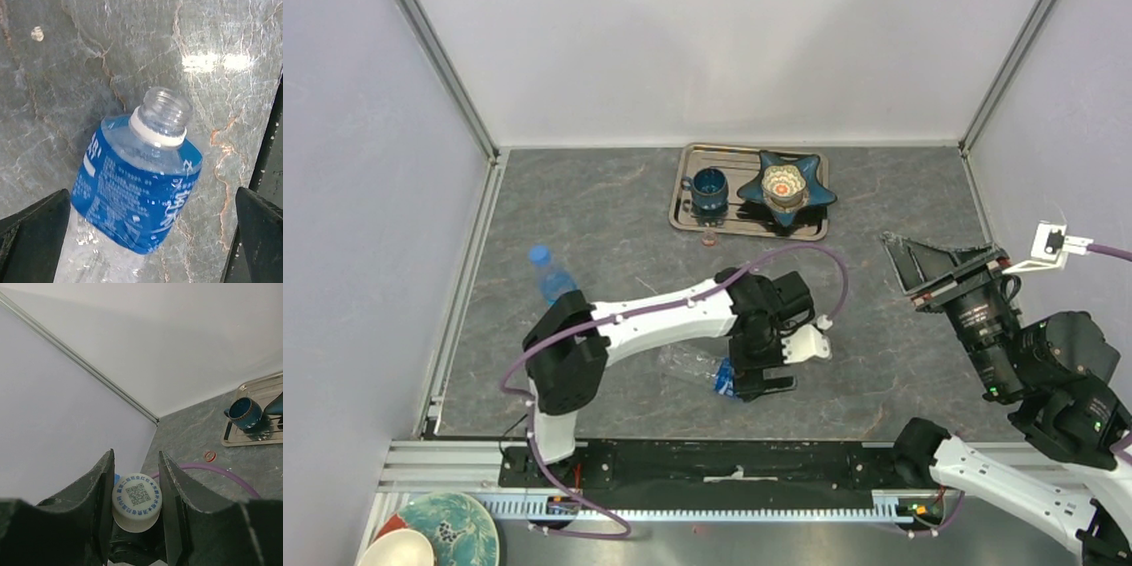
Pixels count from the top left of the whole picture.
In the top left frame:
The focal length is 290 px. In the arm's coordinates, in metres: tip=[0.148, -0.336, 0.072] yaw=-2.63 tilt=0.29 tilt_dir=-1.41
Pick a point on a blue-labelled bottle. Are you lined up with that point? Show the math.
Blue-labelled bottle: pixel (138, 193)
Spot straight below the gripper: (152, 191)
Gap right in the picture ≈ -0.008 m
Gap up in the picture ≈ -0.001 m
Picture right, in the arm's axes = (cos(yaw), sin(yaw)) = (cos(-2.63), sin(-2.63)) = (-0.872, -0.490)
Picture up, in the arm's axes = (-sin(yaw), cos(yaw)) = (0.490, -0.872)
Move = gap right × picture right + gap up × picture up = -0.008 × (-0.872, -0.490) + (-0.001) × (0.490, -0.872) = (0.006, 0.005) m
Target = tip + move = (0.148, -0.336) + (0.006, 0.005) = (0.154, -0.331) m
Distance to move = √(0.006² + 0.005²) = 0.008 m
Lined up (within 0.02 m)? 0.008 < 0.02, so yes
